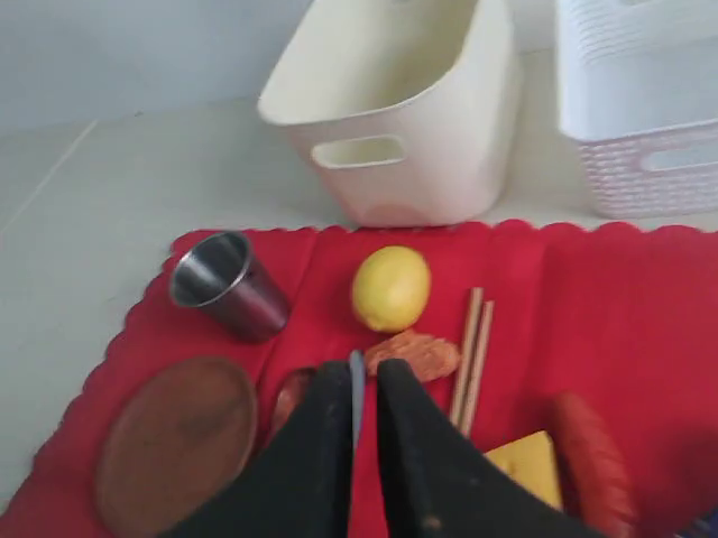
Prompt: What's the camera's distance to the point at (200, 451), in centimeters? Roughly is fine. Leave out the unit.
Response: 43

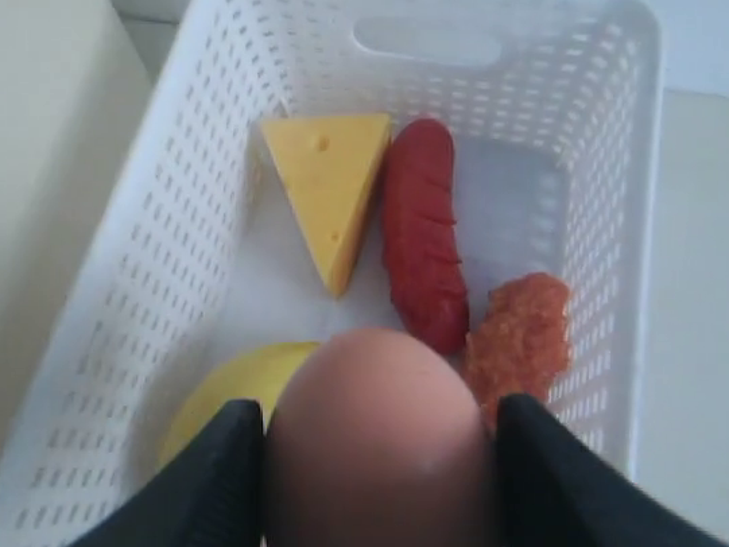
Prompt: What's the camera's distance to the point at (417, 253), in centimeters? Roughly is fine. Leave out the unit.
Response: 24

